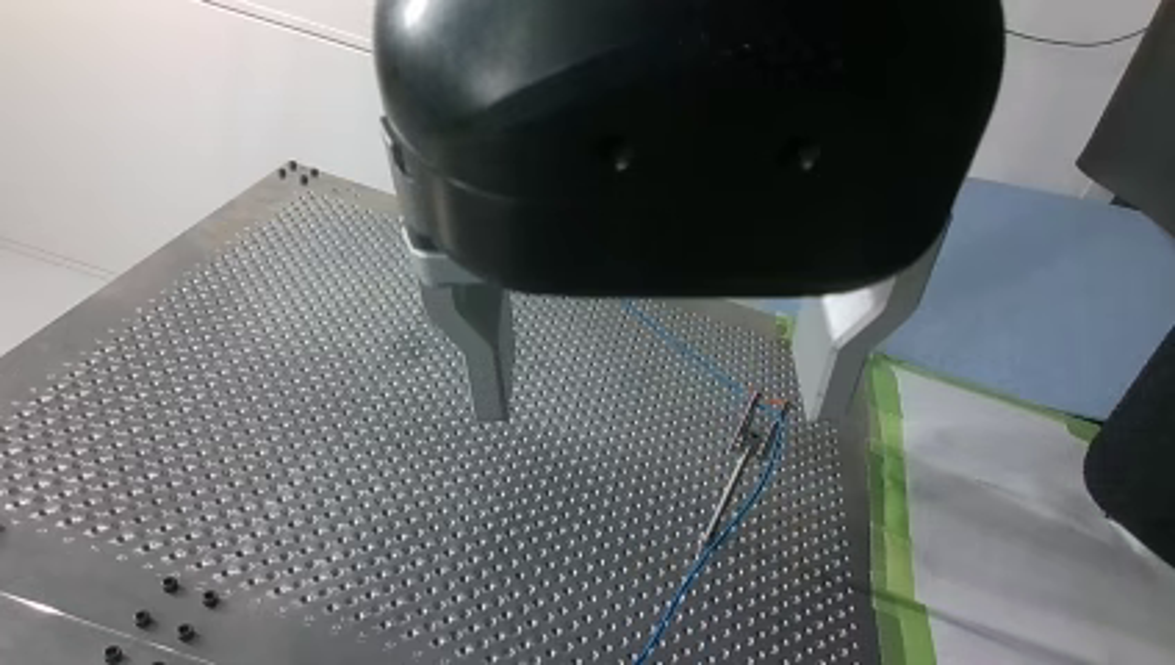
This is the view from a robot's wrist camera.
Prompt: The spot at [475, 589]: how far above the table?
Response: Its height is 0.000 meters.

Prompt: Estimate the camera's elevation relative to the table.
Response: The camera is at 0.523 meters.

